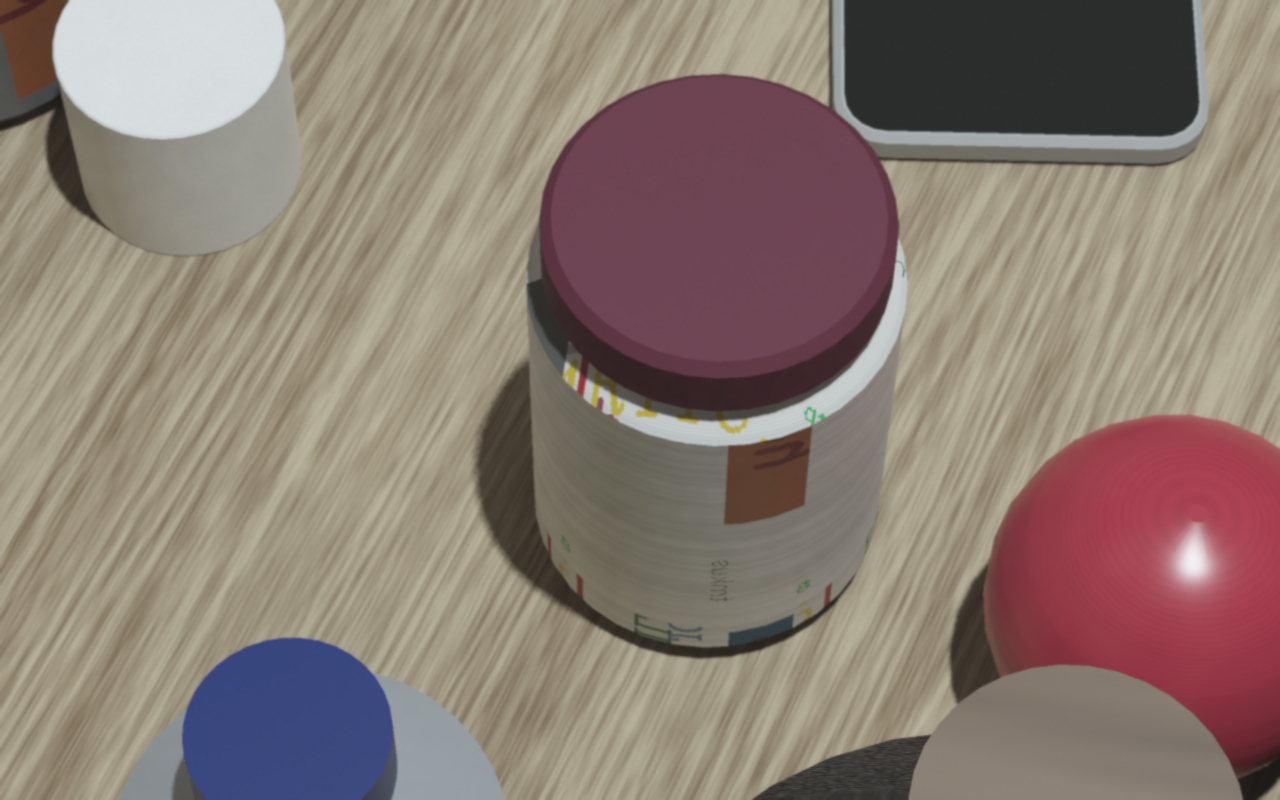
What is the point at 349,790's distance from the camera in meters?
0.505

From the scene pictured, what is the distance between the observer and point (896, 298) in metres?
0.609

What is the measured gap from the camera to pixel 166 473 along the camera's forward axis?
0.688 meters

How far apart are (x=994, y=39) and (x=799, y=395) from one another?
0.518ft

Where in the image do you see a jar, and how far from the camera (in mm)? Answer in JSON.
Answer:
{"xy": [713, 357], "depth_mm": 582}

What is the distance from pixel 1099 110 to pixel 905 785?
0.376 metres

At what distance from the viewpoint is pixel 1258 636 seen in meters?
0.607

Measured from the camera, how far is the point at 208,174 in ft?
2.259

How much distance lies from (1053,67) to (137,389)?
19.5cm

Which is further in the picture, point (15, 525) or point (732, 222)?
point (15, 525)

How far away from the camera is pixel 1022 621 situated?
621 millimetres

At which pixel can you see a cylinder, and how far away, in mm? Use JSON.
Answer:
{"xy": [180, 117], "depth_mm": 677}

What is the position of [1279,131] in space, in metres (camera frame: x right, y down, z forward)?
(0.130, -0.055, 0.728)

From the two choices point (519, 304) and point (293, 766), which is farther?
point (519, 304)

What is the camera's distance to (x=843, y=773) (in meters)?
0.389

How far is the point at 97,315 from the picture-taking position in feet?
2.313

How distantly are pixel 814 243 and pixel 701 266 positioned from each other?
1.9cm

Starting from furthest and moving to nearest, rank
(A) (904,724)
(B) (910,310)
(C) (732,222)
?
1. (B) (910,310)
2. (A) (904,724)
3. (C) (732,222)

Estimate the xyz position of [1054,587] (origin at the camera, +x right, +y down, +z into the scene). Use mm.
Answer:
(71, 32, 615)
